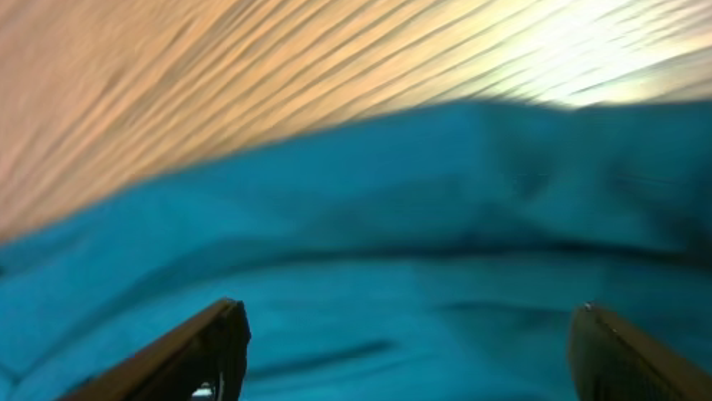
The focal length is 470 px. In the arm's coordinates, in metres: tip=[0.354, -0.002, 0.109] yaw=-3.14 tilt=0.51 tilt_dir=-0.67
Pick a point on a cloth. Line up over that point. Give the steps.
Cloth: pixel (412, 234)
Spot straight below the gripper: (510, 212)
Gap right in the picture: about -0.046 m
Gap up in the picture: about -0.017 m
Picture right, in the arm's axes = (cos(yaw), sin(yaw)) = (cos(-3.14), sin(-3.14)) = (-1.000, -0.002)
Picture up, in the arm's axes = (-sin(yaw), cos(yaw)) = (0.002, -1.000)
Move = gap right * picture right + gap up * picture up = -0.046 * (-1.000, -0.002) + (-0.017) * (0.002, -1.000) = (0.046, 0.017) m
Goal = tip + move = (0.354, -0.002) + (0.046, 0.017) = (0.400, 0.015) m
Distance to move = sqrt(0.046^2 + 0.017^2) = 0.049 m
Lined up before the move (within 0.02 m)? 0.049 >= 0.02, so no
